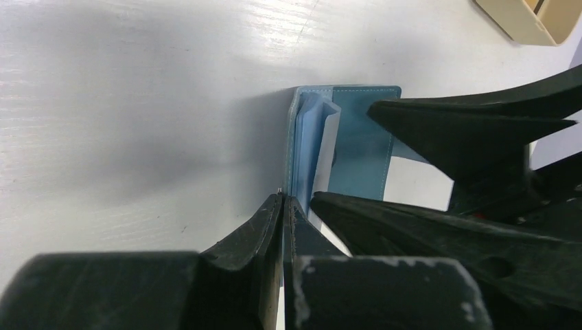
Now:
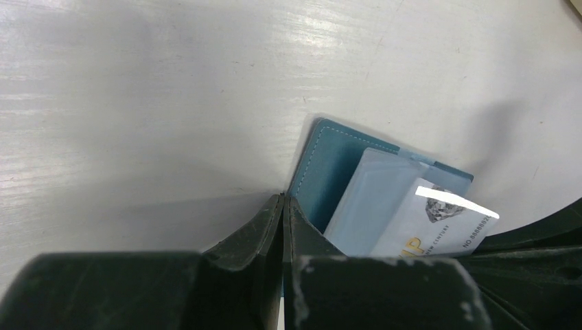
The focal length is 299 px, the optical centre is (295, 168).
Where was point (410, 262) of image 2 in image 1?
on the gripper
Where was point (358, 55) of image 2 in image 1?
[282, 43]
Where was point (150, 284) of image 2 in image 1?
on the gripper
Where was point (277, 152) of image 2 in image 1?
[213, 122]
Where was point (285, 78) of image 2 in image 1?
[217, 61]
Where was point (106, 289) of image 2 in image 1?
on the gripper
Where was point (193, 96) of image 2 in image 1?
[137, 73]
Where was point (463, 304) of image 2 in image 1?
on the gripper
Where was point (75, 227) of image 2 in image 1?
[40, 177]
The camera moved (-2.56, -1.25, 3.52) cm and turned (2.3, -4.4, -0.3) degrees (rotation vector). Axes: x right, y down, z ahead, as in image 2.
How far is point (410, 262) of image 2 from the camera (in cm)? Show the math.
Match in image 1: it moves with the camera, so can't triangulate
Depth ≈ 3.3 cm
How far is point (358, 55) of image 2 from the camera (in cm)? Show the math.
Match in image 1: (282, 43)
Lens distortion: small
Without the rotation = (282, 43) rotated by (-2.3, 4.4, 0.3) degrees = (306, 57)
Disparity in x = 306 − 358 = -52 px
Pixels from centre = 306 − 295 = 11 px
Depth = (focal length × move right − pixels from centre × move ahead) / disparity = (299 × (-2.56) − 11 × 3.52) / (-52) = (-765.44 − 38.72) / (-52) = -804.16 / (-52) = 15.5 cm
